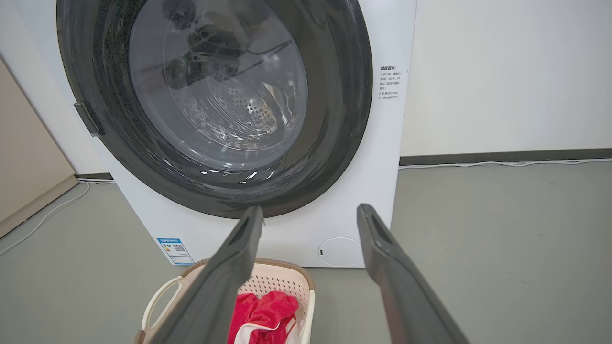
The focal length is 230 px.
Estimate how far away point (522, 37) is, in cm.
64.3
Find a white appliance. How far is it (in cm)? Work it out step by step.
Position in the image: (239, 98)
Opposite edges: (91, 133), (401, 133)
Span in pixels = 401 − 91 = 310 px
Actual span ≈ 52.4 cm
Distance from the camera = focal length × actual span ÷ span in pixels = 230 × 52.4 ÷ 310 = 38.9 cm
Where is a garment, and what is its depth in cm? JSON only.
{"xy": [264, 325], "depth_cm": 41.7}
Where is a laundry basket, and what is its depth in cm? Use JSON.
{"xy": [277, 275], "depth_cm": 48.9}
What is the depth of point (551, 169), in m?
0.81
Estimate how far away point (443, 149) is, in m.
0.88
